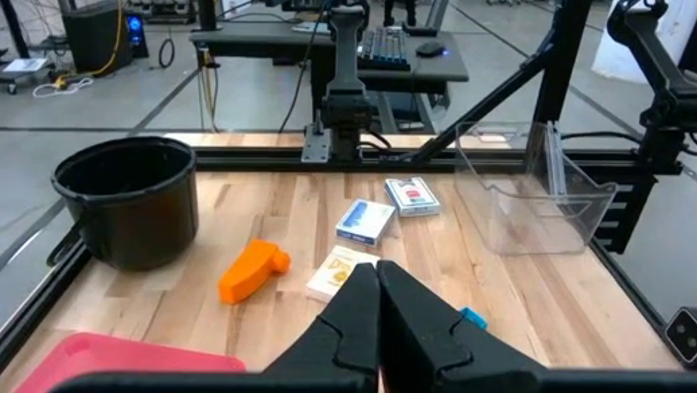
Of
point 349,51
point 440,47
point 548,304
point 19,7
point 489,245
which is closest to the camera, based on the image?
point 548,304

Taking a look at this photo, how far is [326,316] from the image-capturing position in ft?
0.247

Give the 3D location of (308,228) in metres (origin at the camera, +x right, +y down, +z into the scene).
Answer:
(-0.062, 0.049, 0.674)

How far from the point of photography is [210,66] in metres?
1.293

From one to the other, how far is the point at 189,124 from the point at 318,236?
2703 mm

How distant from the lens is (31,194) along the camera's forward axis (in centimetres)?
228.7

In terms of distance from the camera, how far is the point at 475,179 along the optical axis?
665 mm

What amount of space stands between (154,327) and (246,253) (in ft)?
0.460

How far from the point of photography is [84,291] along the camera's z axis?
0.544 meters

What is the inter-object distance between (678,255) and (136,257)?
84.37 inches

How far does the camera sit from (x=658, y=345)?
0.490 metres

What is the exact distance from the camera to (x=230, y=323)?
50.4cm

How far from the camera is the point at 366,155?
859 millimetres

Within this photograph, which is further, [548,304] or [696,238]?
[696,238]

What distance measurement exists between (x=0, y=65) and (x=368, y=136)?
4.295m

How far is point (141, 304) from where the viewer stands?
1.725ft

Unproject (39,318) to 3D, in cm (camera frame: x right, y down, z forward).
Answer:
(-36.3, 14.3, 49.5)

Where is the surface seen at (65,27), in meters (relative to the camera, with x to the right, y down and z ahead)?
(-2.433, -1.450, 3.660)

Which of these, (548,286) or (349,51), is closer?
(548,286)

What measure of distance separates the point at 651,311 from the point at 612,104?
3.333m

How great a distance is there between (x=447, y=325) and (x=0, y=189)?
9.774 feet

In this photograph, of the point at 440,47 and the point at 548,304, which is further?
the point at 440,47

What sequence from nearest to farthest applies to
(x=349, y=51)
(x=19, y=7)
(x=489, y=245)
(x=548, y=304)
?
(x=548, y=304) → (x=489, y=245) → (x=349, y=51) → (x=19, y=7)
